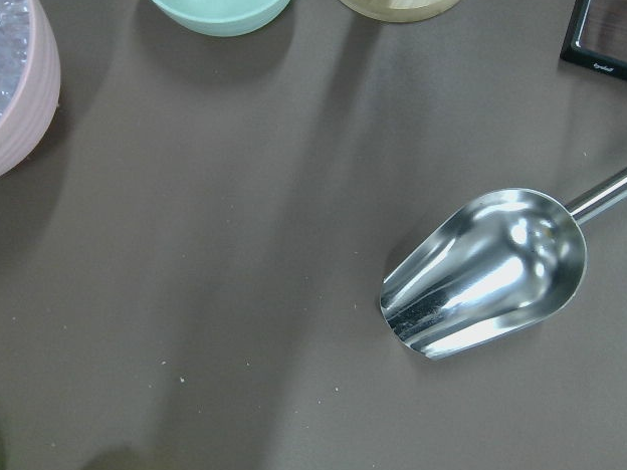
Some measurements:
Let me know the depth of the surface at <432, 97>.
Looking through the camera, the surface at <432, 97> is about 15.0 inches away.
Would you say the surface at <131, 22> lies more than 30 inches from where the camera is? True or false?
False.
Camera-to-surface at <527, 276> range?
Judging by eye, the surface at <527, 276> is 13.2 inches from the camera.
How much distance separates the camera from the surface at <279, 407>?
The estimated depth of the surface at <279, 407> from the camera is 13.8 inches.
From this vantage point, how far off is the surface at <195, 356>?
Looking through the camera, the surface at <195, 356> is about 14.1 inches away.
